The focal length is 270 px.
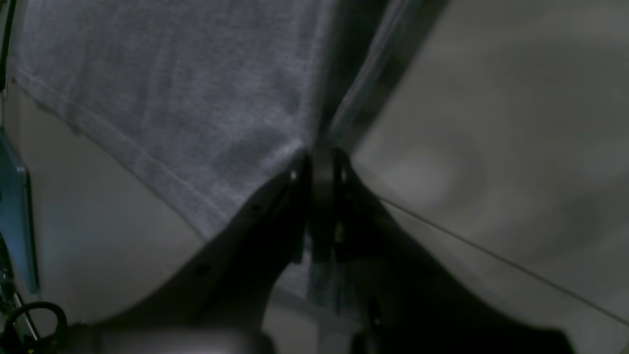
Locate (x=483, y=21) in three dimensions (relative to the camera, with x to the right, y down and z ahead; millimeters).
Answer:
(53, -51, 85)

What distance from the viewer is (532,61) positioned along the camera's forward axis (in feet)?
0.268

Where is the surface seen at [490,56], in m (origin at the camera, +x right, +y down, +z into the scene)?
(0.056, -0.040, 0.086)

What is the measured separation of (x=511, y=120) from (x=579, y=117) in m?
0.017

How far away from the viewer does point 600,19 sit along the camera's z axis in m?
0.073

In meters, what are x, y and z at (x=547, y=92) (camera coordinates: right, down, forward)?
(0.070, -0.027, 0.082)

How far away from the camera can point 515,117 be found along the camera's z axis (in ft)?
0.283

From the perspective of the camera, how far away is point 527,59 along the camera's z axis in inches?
3.24

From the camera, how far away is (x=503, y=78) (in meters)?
0.086

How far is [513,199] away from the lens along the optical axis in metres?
0.091

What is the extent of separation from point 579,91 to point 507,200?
0.126 feet

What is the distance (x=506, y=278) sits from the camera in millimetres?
97

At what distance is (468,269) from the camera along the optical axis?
0.101 metres

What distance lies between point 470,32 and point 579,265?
85mm

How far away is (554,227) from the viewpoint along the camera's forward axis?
0.088 m

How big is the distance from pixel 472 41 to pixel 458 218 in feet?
0.202
